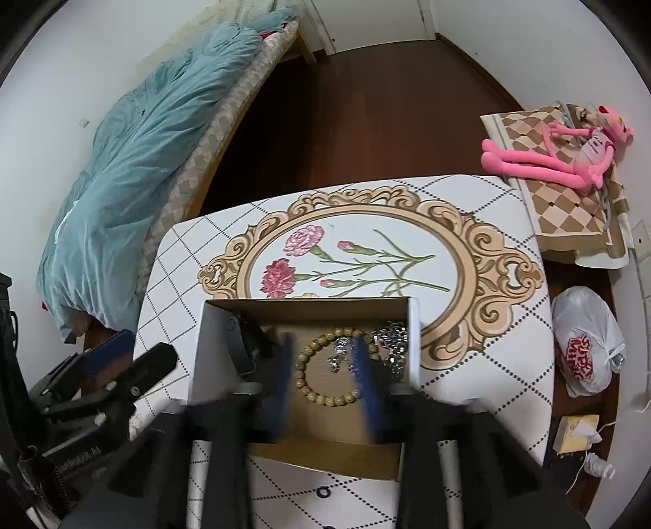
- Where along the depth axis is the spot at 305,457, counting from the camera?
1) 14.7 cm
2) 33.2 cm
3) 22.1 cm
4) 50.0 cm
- 1)
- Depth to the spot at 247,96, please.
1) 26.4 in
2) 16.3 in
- 1)
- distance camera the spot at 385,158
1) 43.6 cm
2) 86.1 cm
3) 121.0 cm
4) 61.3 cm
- 2)
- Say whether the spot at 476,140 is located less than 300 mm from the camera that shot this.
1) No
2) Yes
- 1)
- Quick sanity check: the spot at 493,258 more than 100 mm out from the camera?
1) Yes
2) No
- 1)
